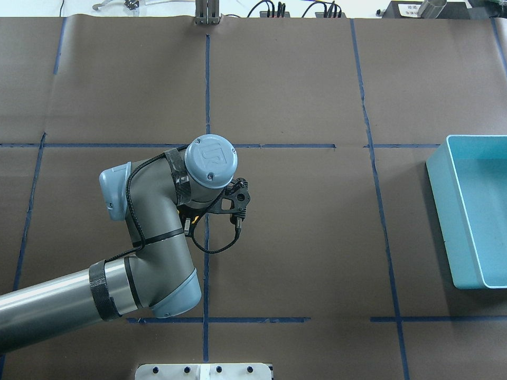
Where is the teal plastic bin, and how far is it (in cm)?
(493, 193), 85.5 cm
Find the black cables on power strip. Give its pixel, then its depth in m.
(335, 11), 1.132 m
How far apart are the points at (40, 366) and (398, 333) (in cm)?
71.9
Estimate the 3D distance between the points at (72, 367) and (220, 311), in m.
0.308
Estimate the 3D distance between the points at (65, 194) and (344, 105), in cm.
71.7
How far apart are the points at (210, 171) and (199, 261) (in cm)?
33.9
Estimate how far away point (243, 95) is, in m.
0.951
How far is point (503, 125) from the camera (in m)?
0.930
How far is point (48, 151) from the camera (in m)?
0.891
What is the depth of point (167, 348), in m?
0.737
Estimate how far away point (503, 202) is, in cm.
85.1
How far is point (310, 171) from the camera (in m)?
0.879
